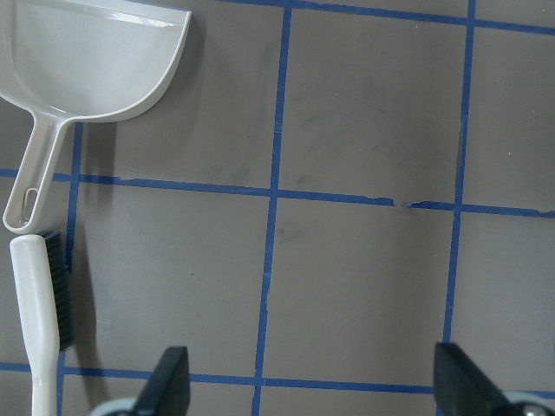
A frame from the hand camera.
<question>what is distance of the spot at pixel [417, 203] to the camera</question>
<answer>The depth is 20.0 in.</answer>
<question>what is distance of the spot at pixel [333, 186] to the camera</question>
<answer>The depth is 19.8 in.</answer>
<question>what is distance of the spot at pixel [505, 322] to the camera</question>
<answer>The depth is 20.3 in.</answer>
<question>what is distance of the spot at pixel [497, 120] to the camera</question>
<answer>The depth is 20.2 in.</answer>
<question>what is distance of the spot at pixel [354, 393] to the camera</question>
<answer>The depth is 20.0 in.</answer>
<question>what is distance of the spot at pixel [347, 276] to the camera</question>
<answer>The depth is 19.9 in.</answer>
